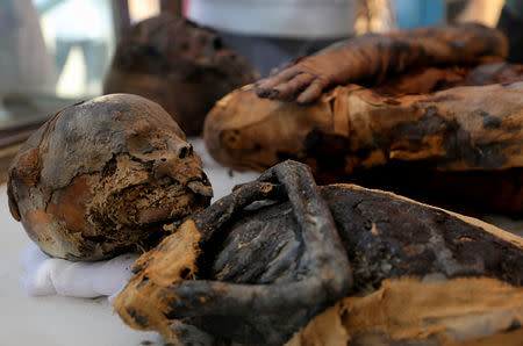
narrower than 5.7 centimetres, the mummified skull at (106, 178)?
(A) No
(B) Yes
A
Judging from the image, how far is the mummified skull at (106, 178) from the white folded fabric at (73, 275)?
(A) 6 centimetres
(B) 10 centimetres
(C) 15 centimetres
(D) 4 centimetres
B
